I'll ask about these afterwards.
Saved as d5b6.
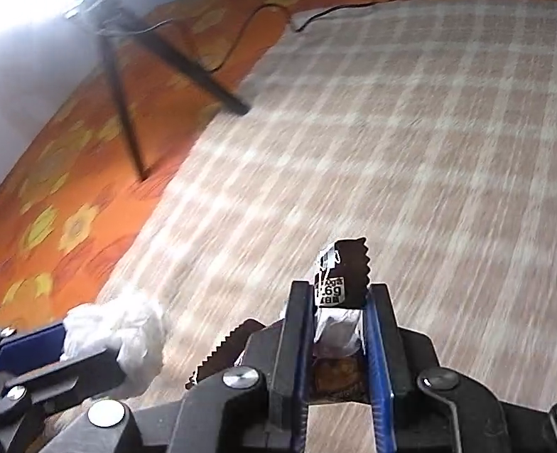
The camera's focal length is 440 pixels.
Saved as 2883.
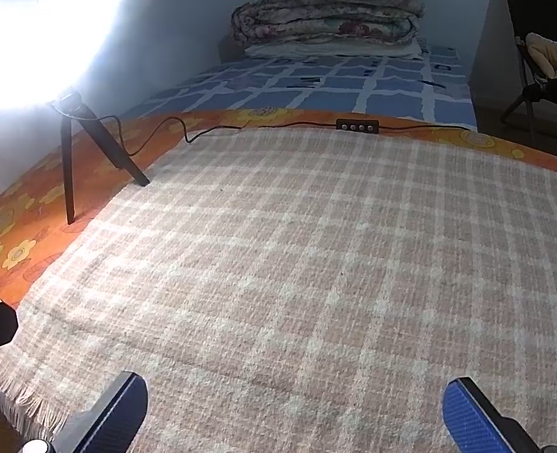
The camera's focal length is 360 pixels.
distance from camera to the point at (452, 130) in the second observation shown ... 55.8 centimeters.
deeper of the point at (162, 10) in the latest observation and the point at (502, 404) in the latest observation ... The point at (162, 10) in the latest observation.
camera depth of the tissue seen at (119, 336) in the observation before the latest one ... 17.0 centimeters.
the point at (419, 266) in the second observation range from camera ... 30.6 centimeters.
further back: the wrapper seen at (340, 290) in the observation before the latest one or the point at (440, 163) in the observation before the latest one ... The point at (440, 163) in the observation before the latest one.
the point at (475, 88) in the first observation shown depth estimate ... 30.4 centimeters.
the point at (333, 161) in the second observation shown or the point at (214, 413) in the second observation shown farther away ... The point at (333, 161) in the second observation shown.
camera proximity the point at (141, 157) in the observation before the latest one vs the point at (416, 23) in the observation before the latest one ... The point at (416, 23) in the observation before the latest one.
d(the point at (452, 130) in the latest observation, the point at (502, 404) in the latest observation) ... 49.3 centimeters.
